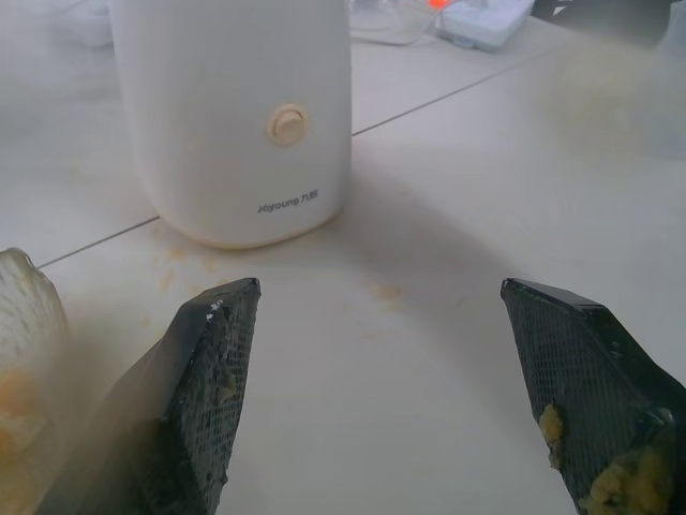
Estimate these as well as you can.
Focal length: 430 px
the point at [237, 359] depth (from camera): 3.3 inches
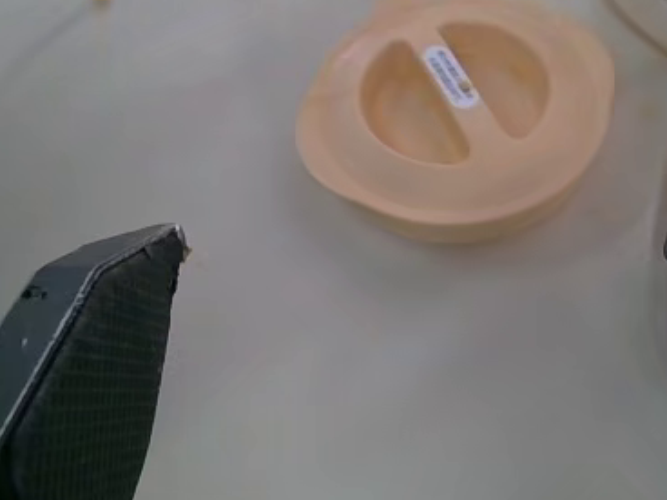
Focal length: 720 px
the point at [298, 102] depth (from camera): 13.5 inches
